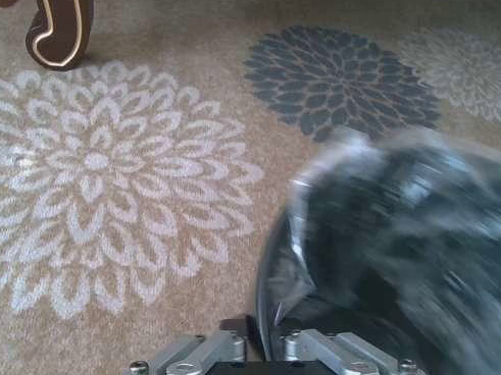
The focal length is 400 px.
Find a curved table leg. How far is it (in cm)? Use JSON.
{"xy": [58, 33], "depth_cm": 58.3}
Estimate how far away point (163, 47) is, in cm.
71.1
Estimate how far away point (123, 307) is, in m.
0.438
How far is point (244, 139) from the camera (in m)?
0.618
